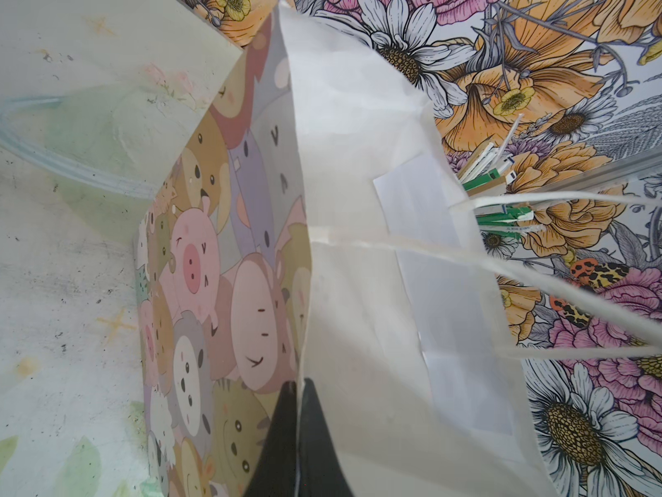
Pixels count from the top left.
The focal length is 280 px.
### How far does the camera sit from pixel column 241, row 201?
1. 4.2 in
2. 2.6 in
1

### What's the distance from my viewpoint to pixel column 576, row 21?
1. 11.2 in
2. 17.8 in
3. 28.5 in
2

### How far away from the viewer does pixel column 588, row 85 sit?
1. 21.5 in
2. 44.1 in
1

